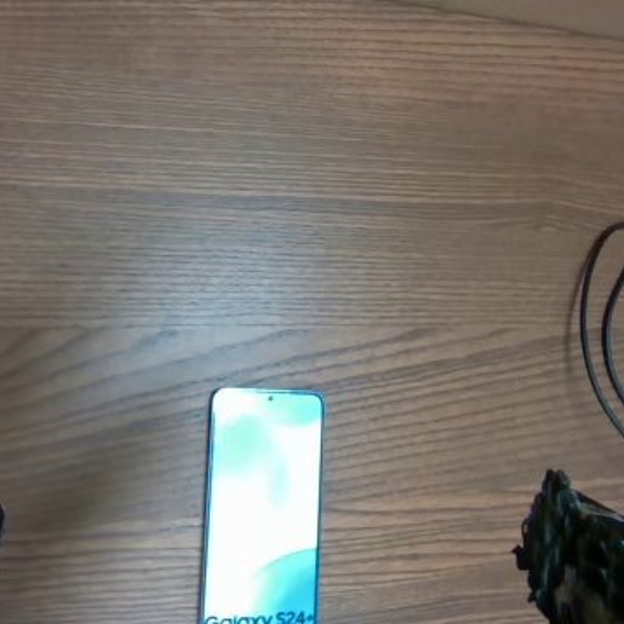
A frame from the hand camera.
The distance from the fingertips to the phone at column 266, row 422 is 273 mm.
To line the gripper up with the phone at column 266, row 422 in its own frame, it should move 2 mm left and 152 mm down.
